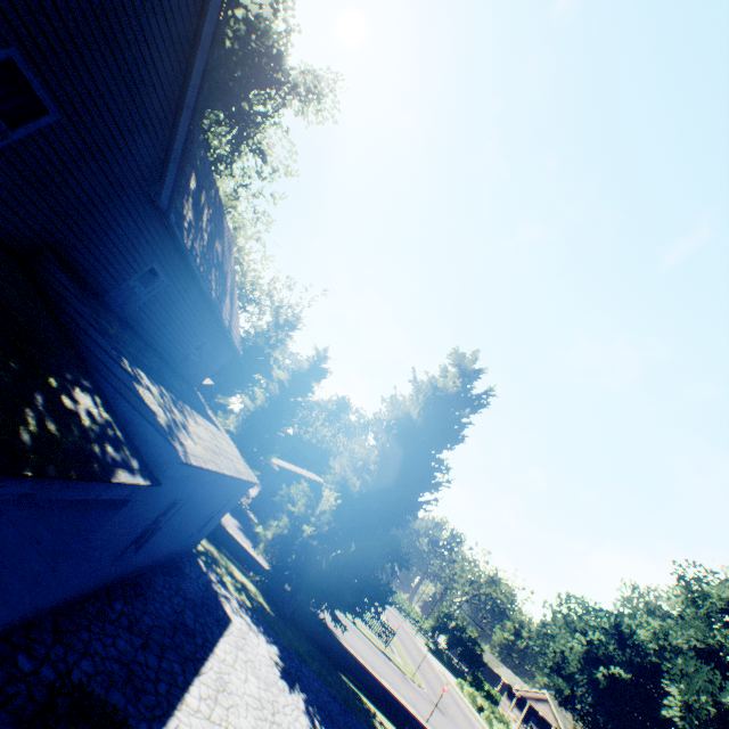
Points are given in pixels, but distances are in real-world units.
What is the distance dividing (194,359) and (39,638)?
1021cm

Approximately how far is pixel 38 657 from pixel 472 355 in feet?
65.0

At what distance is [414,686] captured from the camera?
25703mm

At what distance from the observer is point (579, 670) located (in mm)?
31641

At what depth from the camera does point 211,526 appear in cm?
1416

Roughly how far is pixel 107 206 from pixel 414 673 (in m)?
35.0

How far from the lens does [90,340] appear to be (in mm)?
6727

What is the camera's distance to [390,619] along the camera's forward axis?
50312 millimetres

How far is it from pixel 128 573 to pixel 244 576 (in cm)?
902

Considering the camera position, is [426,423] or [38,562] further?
[426,423]

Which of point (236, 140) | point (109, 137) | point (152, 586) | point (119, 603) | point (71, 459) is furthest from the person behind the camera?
point (236, 140)

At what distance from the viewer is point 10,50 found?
5.07 meters

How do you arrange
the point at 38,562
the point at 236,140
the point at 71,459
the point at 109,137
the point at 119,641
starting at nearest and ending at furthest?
1. the point at 71,459
2. the point at 38,562
3. the point at 109,137
4. the point at 119,641
5. the point at 236,140

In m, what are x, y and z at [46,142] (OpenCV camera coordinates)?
(-5.34, -3.71, 6.11)

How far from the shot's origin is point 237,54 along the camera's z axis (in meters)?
14.6

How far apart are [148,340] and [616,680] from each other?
1533 inches

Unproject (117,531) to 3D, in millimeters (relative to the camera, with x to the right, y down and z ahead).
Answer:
(-4334, 2933, 6406)

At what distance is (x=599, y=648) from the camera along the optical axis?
29.5 meters

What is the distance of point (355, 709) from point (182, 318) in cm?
1597

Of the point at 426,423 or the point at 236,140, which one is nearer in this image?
the point at 426,423

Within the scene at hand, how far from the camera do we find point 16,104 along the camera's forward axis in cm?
569

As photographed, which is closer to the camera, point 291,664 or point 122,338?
point 122,338

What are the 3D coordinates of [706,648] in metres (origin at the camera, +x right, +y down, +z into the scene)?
(26.75, 22.21, 28.48)
